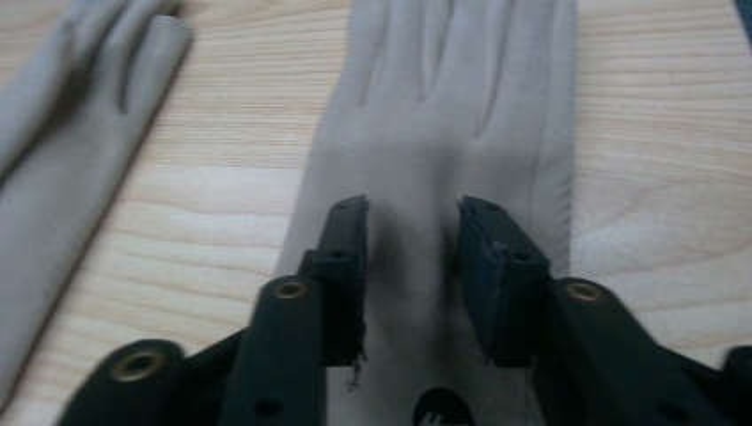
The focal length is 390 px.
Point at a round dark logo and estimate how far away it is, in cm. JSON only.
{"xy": [442, 409], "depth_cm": 8.1}
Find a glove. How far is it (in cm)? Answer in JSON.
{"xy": [82, 96], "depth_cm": 15.4}
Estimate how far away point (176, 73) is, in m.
0.174
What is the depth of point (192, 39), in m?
0.183
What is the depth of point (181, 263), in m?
0.131
